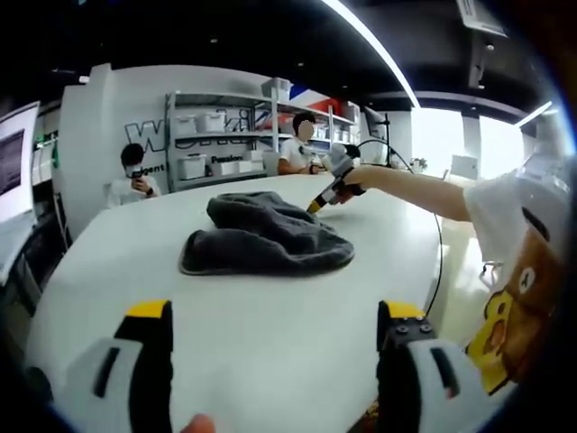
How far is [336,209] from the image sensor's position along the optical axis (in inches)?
22.34

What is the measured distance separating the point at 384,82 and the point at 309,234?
529.0 centimetres

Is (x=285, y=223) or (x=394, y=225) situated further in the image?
(x=394, y=225)

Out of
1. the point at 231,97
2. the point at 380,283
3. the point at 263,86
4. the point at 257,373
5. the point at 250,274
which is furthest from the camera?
the point at 263,86

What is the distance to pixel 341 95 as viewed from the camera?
4380mm

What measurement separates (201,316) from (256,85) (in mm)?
3827

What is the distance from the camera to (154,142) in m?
2.066

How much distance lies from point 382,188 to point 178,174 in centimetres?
241.7

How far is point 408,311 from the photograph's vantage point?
7.7 centimetres

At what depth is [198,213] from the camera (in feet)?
1.900

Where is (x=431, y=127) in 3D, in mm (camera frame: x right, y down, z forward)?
(4294, -2560, 3765)

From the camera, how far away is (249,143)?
3.191 meters

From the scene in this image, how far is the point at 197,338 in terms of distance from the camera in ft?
0.493

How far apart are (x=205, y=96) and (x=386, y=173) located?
254.6cm

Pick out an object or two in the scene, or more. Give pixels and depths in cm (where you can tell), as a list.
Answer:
- thin cable [441,262]
- grey towel [266,239]: 28.7 cm
- round white table [270,361]: 13.3 cm

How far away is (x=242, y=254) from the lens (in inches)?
10.97

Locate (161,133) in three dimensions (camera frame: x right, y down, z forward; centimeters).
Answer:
(-171.2, -116.5, 210.6)

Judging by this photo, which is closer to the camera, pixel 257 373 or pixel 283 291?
pixel 257 373
